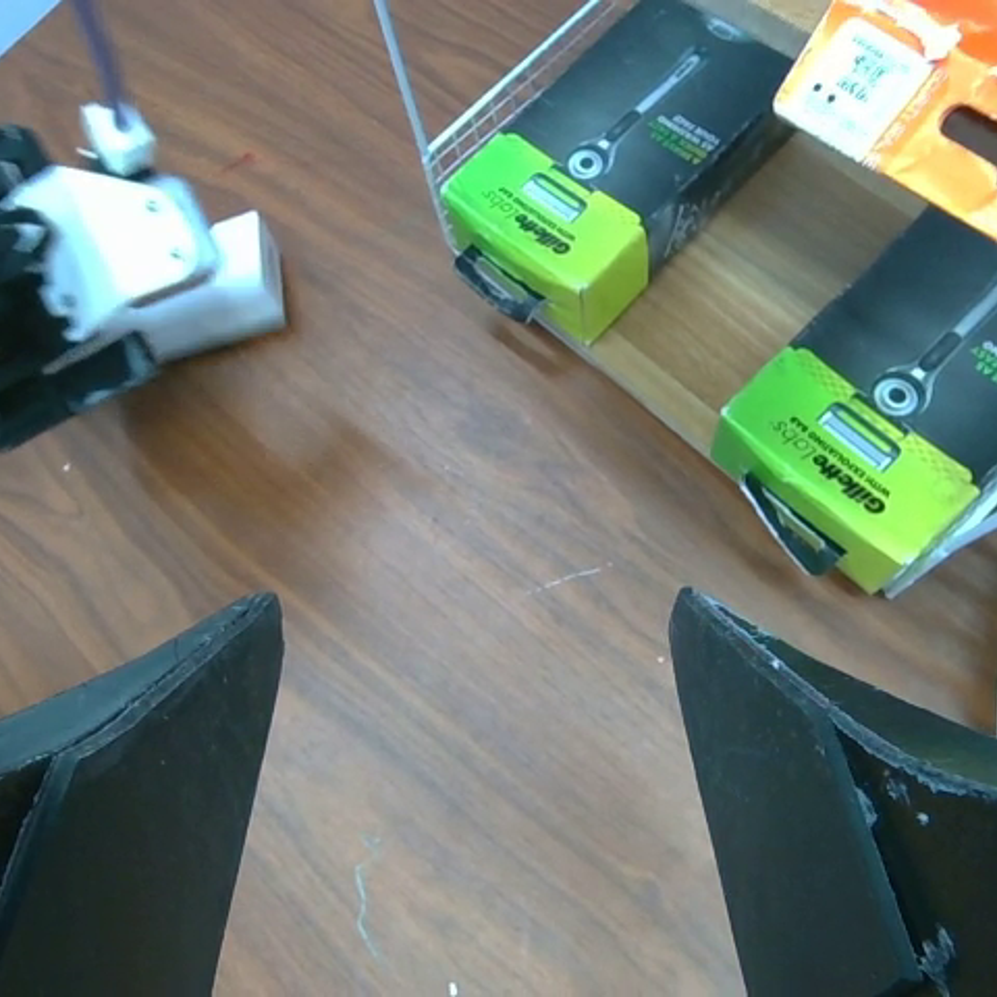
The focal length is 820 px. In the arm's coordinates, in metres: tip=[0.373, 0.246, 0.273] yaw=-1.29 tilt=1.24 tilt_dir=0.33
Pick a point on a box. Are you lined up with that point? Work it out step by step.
Box: pixel (601, 177)
Going straight down, the gripper lands at: (568, 737)
Gap right in the image ≈ 0.033 m
Gap up in the image ≈ 0.257 m
Image right, in the arm's axes = (cos(yaw), sin(yaw)) = (cos(-1.29), sin(-1.29)) = (0.277, -0.961)
Image up, in the arm's axes = (-sin(yaw), cos(yaw)) = (0.961, 0.277)
Move = gap right × image right + gap up × image up = 0.033 × (0.277, -0.961) + 0.257 × (0.961, 0.277) = (0.256, 0.039) m
Goal = tip + move = (0.373, 0.246) + (0.256, 0.039) = (0.629, 0.285) m
Distance to move = √(0.256² + 0.039²) = 0.259 m
Lined up (within 0.02 m)? 0.259 ≥ 0.02, so no
